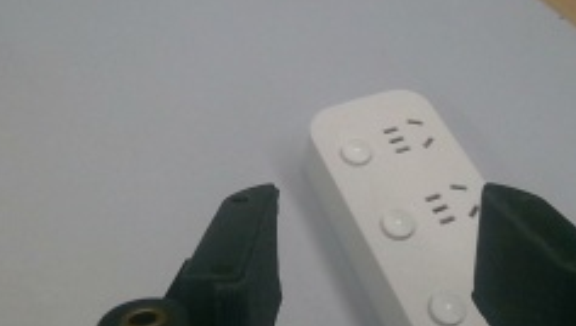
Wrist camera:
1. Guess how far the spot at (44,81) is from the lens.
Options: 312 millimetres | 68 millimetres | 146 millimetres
312 millimetres
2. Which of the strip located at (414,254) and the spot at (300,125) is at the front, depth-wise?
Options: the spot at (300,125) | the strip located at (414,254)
the strip located at (414,254)
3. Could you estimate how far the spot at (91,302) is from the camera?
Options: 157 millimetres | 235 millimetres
235 millimetres
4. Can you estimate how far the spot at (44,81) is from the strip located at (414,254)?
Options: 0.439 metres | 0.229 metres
0.229 metres
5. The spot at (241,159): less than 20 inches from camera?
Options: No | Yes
Yes
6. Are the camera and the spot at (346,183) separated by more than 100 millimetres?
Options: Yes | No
Yes
